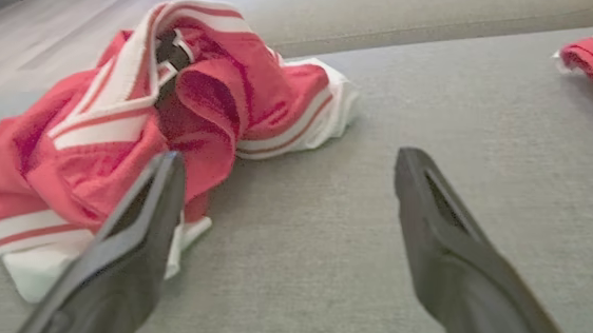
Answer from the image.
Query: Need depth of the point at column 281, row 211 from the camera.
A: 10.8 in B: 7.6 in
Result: A
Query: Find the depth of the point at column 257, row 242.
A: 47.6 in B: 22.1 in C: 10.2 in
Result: C
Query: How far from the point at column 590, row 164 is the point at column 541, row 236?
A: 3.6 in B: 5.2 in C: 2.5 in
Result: C
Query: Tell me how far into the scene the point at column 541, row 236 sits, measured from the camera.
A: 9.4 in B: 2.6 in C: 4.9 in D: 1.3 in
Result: A
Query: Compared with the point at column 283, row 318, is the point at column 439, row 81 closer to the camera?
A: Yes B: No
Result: B
